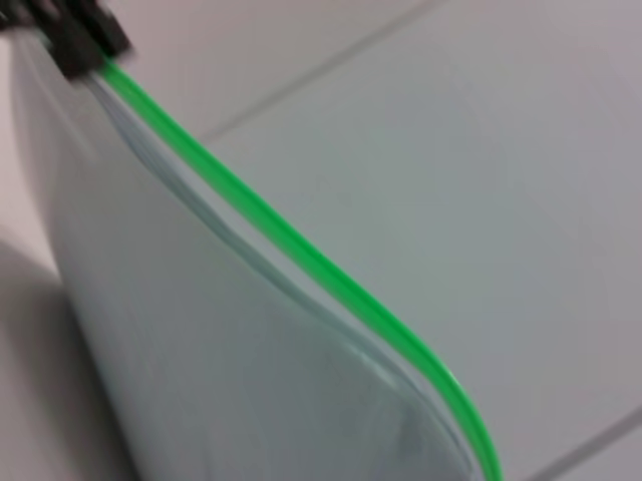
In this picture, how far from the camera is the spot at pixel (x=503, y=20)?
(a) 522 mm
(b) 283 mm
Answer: (a) 522 mm
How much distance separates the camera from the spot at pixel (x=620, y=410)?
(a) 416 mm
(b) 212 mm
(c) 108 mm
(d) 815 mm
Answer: (a) 416 mm
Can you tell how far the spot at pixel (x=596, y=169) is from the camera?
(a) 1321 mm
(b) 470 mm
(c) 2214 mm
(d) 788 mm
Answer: (b) 470 mm
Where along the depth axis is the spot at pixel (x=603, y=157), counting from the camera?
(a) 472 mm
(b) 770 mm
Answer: (a) 472 mm
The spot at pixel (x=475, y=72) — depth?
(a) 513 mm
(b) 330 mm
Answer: (a) 513 mm
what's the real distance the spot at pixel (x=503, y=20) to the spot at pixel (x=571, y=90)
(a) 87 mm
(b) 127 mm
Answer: (a) 87 mm
